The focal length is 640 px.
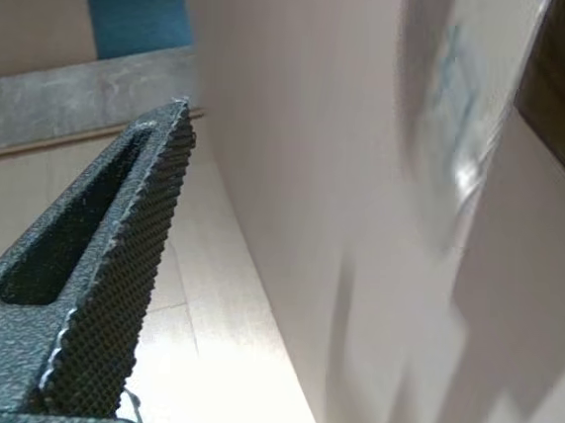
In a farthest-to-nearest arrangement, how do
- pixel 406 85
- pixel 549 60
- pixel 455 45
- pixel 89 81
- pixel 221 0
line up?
1. pixel 89 81
2. pixel 221 0
3. pixel 406 85
4. pixel 455 45
5. pixel 549 60

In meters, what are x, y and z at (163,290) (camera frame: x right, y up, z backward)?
(-0.202, -0.134, -1.157)

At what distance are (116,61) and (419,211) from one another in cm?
130.7

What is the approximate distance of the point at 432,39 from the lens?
27.7 cm

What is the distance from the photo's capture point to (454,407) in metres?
0.39

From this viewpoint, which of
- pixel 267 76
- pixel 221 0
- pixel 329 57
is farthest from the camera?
pixel 221 0

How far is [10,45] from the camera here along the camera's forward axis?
5.245 ft

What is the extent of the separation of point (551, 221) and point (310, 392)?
0.78 metres

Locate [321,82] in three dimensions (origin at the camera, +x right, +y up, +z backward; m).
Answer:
(0.028, 0.093, -0.457)

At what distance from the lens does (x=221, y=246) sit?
1.20 meters

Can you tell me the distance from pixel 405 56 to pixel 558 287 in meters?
0.14

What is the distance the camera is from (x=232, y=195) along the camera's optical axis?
1190mm

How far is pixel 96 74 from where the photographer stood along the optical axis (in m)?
1.50

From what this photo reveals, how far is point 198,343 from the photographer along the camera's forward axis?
1.09 metres

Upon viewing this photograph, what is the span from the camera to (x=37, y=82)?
58.52 inches

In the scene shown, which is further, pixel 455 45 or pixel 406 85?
pixel 406 85

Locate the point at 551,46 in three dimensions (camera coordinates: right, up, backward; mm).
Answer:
(76, 47, -171)

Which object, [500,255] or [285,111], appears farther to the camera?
[285,111]

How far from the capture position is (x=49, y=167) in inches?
53.12

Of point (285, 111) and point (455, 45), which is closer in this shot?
point (455, 45)

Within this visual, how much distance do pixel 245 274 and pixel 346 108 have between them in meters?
0.77

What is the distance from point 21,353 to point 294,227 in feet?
2.07

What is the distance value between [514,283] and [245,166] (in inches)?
26.87
